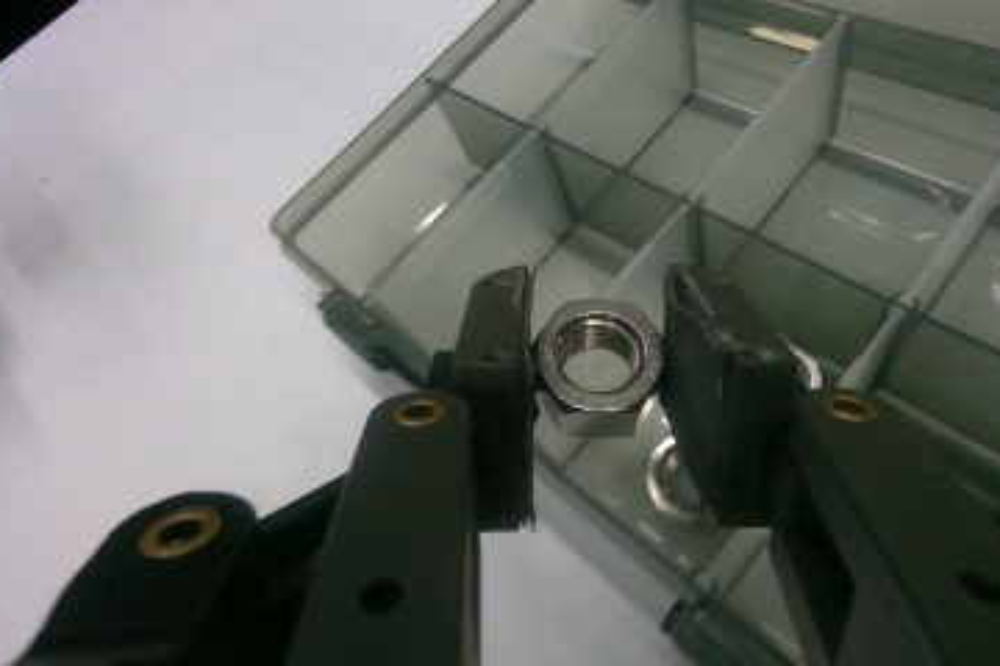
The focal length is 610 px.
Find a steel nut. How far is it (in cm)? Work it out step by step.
Location: (593, 326)
Endpoints: (600, 301), (600, 437)
Span in the image = 437 - 301 = 136 px
True span: about 2.1 cm
Depth = focal length * true span / span in the image = 610 * 2.1 / 136 = 9.4 cm
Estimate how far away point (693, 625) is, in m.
0.103
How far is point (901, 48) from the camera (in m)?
0.144
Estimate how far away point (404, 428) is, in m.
0.070
